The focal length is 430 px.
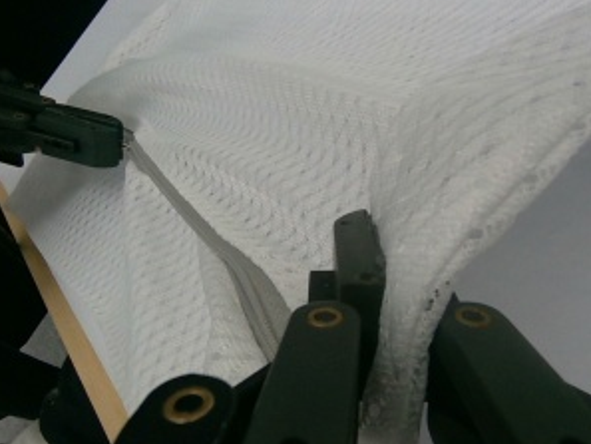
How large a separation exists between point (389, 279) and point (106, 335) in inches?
7.05

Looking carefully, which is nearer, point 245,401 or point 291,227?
point 245,401

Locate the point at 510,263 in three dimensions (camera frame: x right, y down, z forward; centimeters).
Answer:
(7.0, 1.4, 13.4)

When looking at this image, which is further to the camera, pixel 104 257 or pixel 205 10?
pixel 205 10

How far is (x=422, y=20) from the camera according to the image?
19.6cm

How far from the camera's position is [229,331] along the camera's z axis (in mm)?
170

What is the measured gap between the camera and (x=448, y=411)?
6.4 cm

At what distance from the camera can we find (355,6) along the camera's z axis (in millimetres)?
228

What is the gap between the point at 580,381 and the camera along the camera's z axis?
112 mm

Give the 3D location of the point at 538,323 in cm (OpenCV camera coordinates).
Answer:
(7.3, 3.0, 12.3)

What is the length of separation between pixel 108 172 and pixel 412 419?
251 mm

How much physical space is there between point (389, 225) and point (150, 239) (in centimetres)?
15.2

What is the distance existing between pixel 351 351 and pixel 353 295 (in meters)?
0.018

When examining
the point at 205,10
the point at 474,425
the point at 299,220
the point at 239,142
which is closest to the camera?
the point at 474,425

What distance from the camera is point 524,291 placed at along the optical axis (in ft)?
0.421

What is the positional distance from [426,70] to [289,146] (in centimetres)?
6.7

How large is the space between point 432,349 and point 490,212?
2.9 centimetres

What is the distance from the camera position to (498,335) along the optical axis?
0.064m

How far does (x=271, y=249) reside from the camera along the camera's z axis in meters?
0.175

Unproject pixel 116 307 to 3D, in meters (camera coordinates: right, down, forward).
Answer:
(-0.087, 0.042, 0.221)

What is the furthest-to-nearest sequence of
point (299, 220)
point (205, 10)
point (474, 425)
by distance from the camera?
1. point (205, 10)
2. point (299, 220)
3. point (474, 425)

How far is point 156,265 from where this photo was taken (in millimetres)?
205
